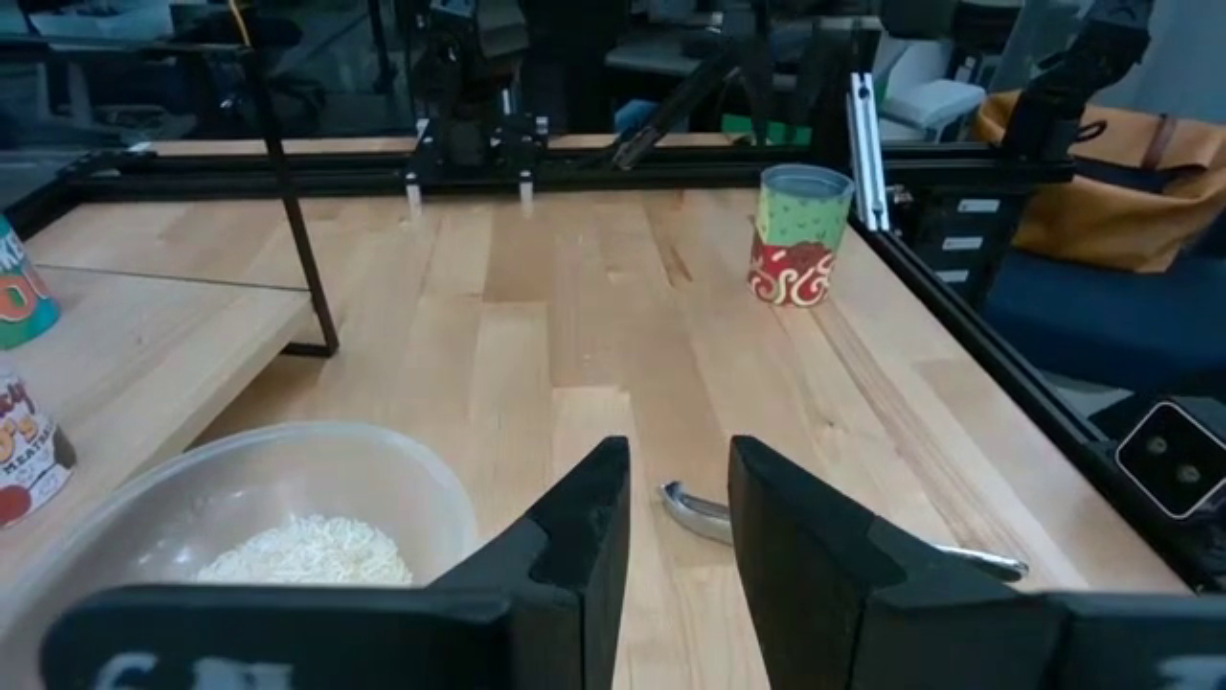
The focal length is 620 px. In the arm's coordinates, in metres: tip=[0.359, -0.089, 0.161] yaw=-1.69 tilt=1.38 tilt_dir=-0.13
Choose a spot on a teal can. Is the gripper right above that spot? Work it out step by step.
Teal can: at (27, 303)
Spot straight below the gripper: below the image
Offset right in the image ≈ -0.315 m
Offset up in the image ≈ 0.204 m
Image right, in the arm's axes = (cos(yaw), sin(yaw)) = (cos(-1.69), sin(-1.69)) = (-0.119, -0.993)
Image up, in the arm's axes = (-sin(yaw), cos(yaw)) = (0.993, -0.119)
Move = offset right × image right + offset up × image up = -0.315 × (-0.119, -0.993) + 0.204 × (0.993, -0.119) = (0.240, 0.289) m
Goal = tip + move = (0.359, -0.089) + (0.240, 0.289) = (0.599, 0.200) m
Distance to move = √(0.240² + 0.289²) = 0.376 m
Lined up (within 0.02 m)? 0.376 ≥ 0.02, so no
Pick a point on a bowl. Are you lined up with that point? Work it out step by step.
Bowl: at (313, 468)
Spot straight below the gripper: below the image
Offset right in the image ≈ -0.141 m
Offset up in the image ≈ 0.123 m
Image right, in the arm's axes = (cos(yaw), sin(yaw)) = (cos(-1.69), sin(-1.69)) = (-0.119, -0.993)
Image up, in the arm's axes = (-sin(yaw), cos(yaw)) = (0.993, -0.119)
Move = offset right × image right + offset up × image up = -0.141 × (-0.119, -0.993) + 0.123 × (0.993, -0.119) = (0.139, 0.125) m
Goal = tip + move = (0.359, -0.089) + (0.139, 0.125) = (0.498, 0.036) m
Distance to move = √(0.139² + 0.125²) = 0.187 m
Lined up (within 0.02 m)? 0.187 ≥ 0.02, so no
